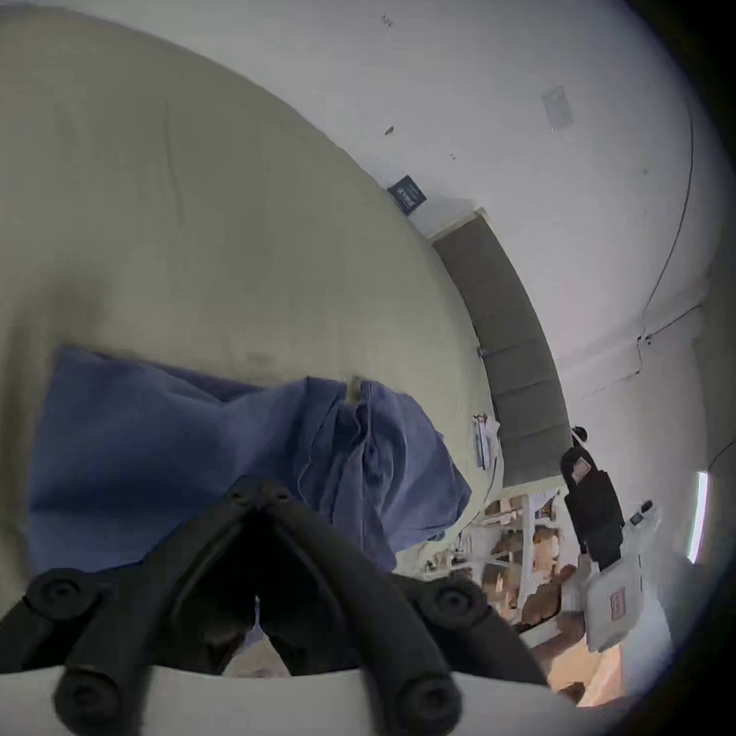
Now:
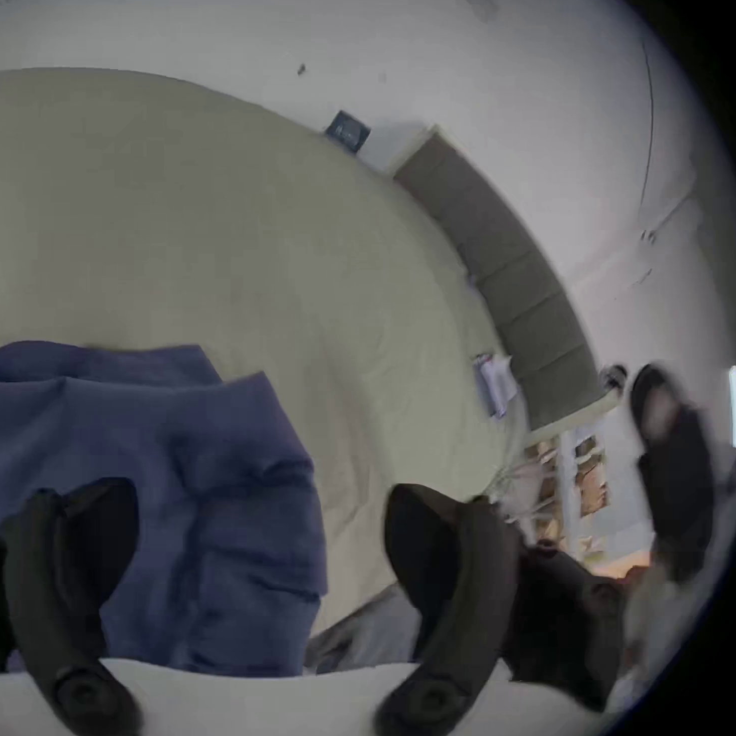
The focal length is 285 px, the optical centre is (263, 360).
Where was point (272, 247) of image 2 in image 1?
[379, 307]
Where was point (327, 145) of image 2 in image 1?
[389, 202]
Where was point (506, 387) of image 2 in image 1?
[492, 447]
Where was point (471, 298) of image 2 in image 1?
[478, 368]
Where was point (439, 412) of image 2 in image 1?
[450, 453]
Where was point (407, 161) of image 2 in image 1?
[448, 232]
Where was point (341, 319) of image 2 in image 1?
[411, 371]
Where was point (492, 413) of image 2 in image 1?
[480, 465]
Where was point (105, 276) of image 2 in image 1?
[303, 304]
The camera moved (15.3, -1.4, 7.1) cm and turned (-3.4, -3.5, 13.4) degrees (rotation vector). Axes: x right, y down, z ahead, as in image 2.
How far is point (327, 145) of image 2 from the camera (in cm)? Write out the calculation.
In image 1: (389, 202)
Lens distortion: too large to triangulate
Estimated depth ≈ 68.5 cm
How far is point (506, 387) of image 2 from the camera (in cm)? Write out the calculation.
In image 1: (492, 447)
Lens distortion: too large to triangulate
Estimated depth ≈ 56.8 cm
